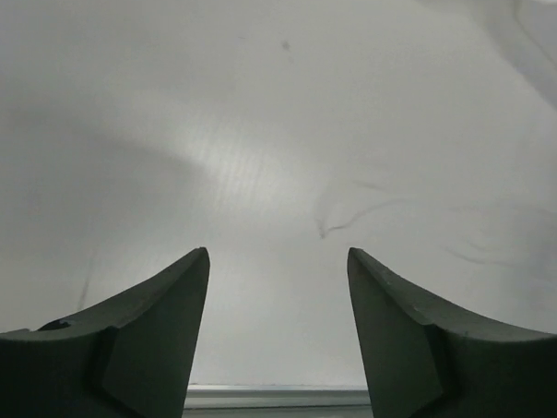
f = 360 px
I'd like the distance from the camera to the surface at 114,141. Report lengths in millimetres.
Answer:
The surface at 114,141 lies at roughly 230 millimetres from the camera.
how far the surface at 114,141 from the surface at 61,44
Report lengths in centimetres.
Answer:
The real-world distance between the surface at 114,141 and the surface at 61,44 is approximately 6.0 centimetres.
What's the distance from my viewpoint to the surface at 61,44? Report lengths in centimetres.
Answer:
The camera is separated from the surface at 61,44 by 20.8 centimetres.
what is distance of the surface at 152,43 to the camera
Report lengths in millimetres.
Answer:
The surface at 152,43 is at a depth of 226 millimetres.
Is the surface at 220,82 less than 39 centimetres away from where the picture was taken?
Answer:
yes
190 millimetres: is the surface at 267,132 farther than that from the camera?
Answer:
yes
